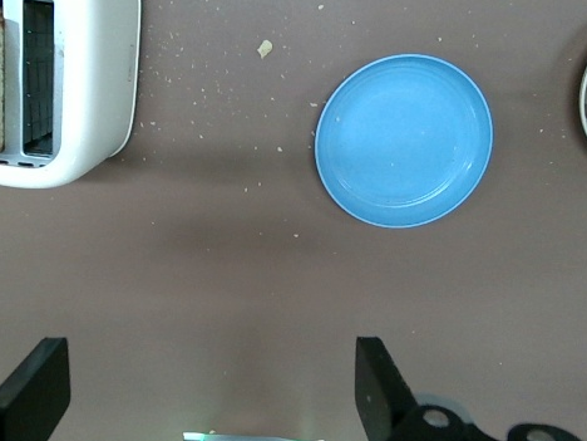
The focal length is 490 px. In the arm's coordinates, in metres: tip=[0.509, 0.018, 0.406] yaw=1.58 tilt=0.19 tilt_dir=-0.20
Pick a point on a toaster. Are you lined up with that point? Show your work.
Toaster: at (42, 52)
Spot straight below the gripper: (249, 120)
Gap right in the image ~ -0.176 m
Gap up in the image ~ 0.087 m
Image right, in the arm's axes = (cos(yaw), sin(yaw)) = (cos(1.58), sin(1.58)) = (-0.009, 1.000)
Image up, in the arm's axes = (-sin(yaw), cos(yaw)) = (-1.000, -0.009)
Move = gap right * image right + gap up * image up = -0.176 * (-0.009, 1.000) + 0.087 * (-1.000, -0.009) = (-0.085, -0.177) m
Goal = tip + move = (0.509, 0.018) + (-0.085, -0.177) = (0.424, -0.159) m
Distance to move = sqrt((-0.085)**2 + (-0.177)**2) = 0.196 m
Lined up (within 0.02 m)? 0.196 >= 0.02, so no
